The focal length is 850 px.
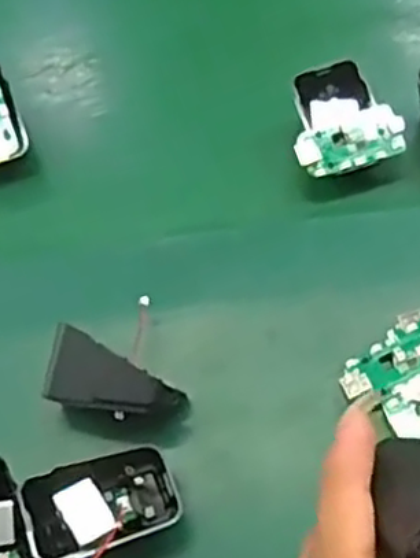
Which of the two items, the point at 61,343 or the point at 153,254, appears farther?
the point at 153,254

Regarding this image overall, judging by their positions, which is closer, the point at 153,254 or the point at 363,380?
the point at 363,380

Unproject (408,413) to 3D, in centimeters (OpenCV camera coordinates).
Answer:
(10.0, 6.8, 42.2)

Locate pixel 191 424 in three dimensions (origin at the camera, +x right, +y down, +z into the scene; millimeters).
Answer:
(-9, 77, 453)

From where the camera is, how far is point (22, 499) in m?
0.400

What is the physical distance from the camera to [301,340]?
1.507ft

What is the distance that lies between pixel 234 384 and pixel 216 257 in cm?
7.5

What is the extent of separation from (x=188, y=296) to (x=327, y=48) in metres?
0.338

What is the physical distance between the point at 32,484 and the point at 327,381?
155mm

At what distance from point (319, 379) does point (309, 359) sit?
0.041 feet

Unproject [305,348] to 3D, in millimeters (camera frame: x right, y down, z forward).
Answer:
(52, 38, 456)

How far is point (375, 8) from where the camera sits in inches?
28.16

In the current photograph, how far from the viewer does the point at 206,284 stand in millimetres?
482

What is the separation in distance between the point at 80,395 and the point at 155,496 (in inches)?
2.46

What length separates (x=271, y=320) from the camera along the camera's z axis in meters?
0.468

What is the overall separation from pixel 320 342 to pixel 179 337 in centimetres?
7.9

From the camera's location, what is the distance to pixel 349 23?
0.723m

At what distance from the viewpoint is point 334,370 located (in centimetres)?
44.6

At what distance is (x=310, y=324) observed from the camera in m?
0.464

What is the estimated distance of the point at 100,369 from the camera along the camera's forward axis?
43.2 centimetres
